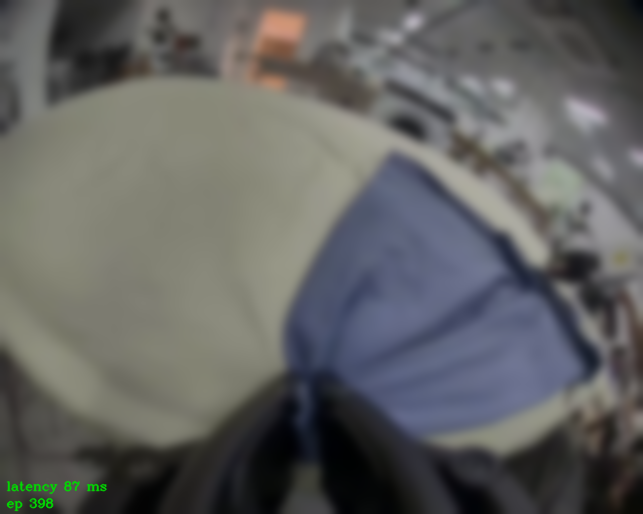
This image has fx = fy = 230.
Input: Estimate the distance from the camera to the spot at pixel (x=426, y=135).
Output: 1.38 metres
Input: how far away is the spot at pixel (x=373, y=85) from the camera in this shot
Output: 1.22 metres
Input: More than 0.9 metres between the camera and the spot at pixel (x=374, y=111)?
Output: yes
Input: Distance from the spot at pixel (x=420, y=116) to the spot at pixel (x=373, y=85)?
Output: 0.38 metres
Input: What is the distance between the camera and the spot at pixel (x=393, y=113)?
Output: 1.31 metres
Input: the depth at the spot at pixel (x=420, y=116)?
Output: 1.29 metres
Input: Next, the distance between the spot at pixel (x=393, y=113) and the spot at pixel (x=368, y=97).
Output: 0.20 metres
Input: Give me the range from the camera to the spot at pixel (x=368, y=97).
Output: 1.30 metres
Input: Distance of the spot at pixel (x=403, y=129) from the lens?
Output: 1.40 metres
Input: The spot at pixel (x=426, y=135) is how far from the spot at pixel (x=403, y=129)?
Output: 0.18 metres
